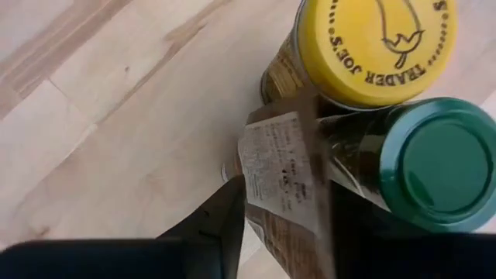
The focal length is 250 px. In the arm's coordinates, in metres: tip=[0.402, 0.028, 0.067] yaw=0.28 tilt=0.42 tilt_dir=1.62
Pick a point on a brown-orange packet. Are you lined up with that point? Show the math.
Brown-orange packet: at (283, 170)
Spot straight below the gripper: (272, 183)
Gap right in the picture ≈ 0.000 m
Gap up in the picture ≈ 0.007 m
Picture right, in the arm's axes = (cos(yaw), sin(yaw)) = (cos(0.28), sin(0.28)) = (0.961, 0.276)
Picture up, in the arm's axes = (-sin(yaw), cos(yaw)) = (-0.276, 0.961)
Move = gap right × picture right + gap up × picture up = 0.000 × (0.961, 0.276) + 0.007 × (-0.276, 0.961) = (-0.002, 0.007) m
Target = tip + move = (0.402, 0.028) + (-0.002, 0.007) = (0.400, 0.035) m
Length of the move = √((-0.002)² + 0.007²) = 0.007 m
Lined up (within 0.02 m)? 0.007 < 0.02, so yes
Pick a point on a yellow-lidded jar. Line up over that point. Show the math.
Yellow-lidded jar: at (372, 46)
Spot straight below the gripper: (272, 183)
Gap right in the picture ≈ 0.023 m
Gap up in the picture ≈ 0.045 m
Picture right, in the arm's axes = (cos(yaw), sin(yaw)) = (cos(0.28), sin(0.28)) = (0.961, 0.276)
Picture up, in the arm's axes = (-sin(yaw), cos(yaw)) = (-0.276, 0.961)
Move = gap right × picture right + gap up × picture up = 0.023 × (0.961, 0.276) + 0.045 × (-0.276, 0.961) = (0.010, 0.050) m
Target = tip + move = (0.402, 0.028) + (0.010, 0.050) = (0.412, 0.078) m
Length of the move = √(0.010² + 0.050²) = 0.051 m
Lined up to begin with (within 0.02 m)? 0.051 ≥ 0.02, so no
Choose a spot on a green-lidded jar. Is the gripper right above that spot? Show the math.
Green-lidded jar: at (438, 158)
Spot straight below the gripper: (272, 183)
Gap right in the picture ≈ 0.044 m
Gap up in the picture ≈ 0.012 m
Picture right, in the arm's axes = (cos(yaw), sin(yaw)) = (cos(0.28), sin(0.28)) = (0.961, 0.276)
Picture up, in the arm's axes = (-sin(yaw), cos(yaw)) = (-0.276, 0.961)
Move = gap right × picture right + gap up × picture up = 0.044 × (0.961, 0.276) + 0.012 × (-0.276, 0.961) = (0.039, 0.024) m
Target = tip + move = (0.402, 0.028) + (0.039, 0.024) = (0.441, 0.052) m
Length of the move = √(0.039² + 0.024²) = 0.046 m
Lined up (within 0.02 m)? 0.046 ≥ 0.02, so no
